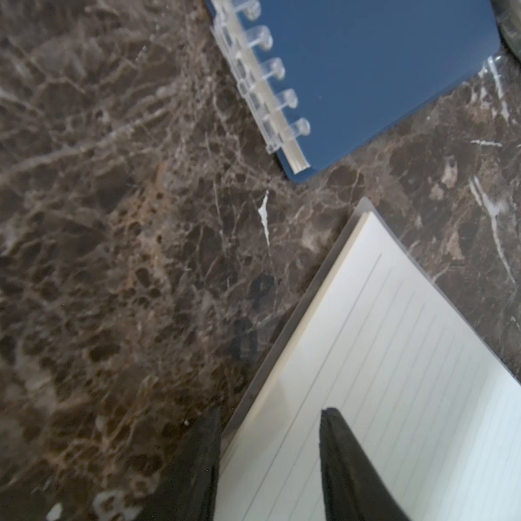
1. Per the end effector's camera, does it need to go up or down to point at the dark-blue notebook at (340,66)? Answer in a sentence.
Go up to aim at the dark-blue notebook at (340,66).
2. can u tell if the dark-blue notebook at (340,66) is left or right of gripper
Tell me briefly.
Right, judging by the image.
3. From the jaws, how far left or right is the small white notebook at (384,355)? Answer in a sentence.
It comes to 50 millimetres to the right.
